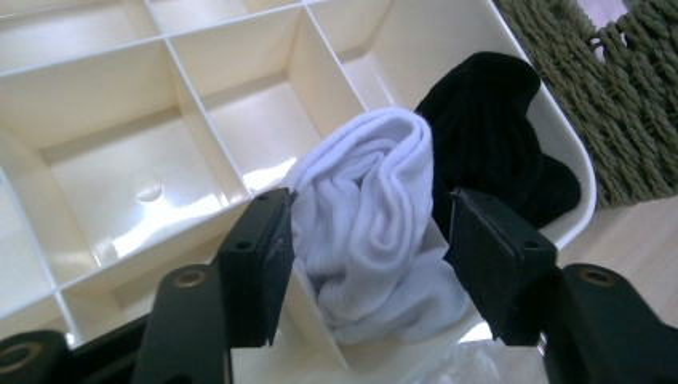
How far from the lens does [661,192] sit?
0.174m

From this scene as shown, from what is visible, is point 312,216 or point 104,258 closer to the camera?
point 312,216

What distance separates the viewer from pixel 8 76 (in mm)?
101

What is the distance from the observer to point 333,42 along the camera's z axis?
0.183 metres

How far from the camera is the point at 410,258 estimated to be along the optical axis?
105 mm

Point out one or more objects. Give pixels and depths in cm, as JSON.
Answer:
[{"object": "black sock", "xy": [493, 136], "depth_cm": 13.1}, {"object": "rolled white sock", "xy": [376, 216], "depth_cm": 10.6}]

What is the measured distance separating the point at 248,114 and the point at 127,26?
2.69 inches

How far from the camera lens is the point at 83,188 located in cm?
14.0

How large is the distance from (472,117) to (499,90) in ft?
0.047

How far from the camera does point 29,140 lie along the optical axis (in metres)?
0.129

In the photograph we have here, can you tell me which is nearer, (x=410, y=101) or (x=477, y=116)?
(x=477, y=116)

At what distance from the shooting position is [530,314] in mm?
67

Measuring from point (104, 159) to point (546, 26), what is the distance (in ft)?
0.744

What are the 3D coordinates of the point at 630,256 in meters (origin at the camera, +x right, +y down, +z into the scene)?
(0.205, 0.046, 0.243)

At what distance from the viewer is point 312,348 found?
0.144 meters

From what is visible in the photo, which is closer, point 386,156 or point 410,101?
point 386,156

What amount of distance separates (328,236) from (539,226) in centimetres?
8.4

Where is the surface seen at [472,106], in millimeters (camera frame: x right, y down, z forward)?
(53, -34, 137)
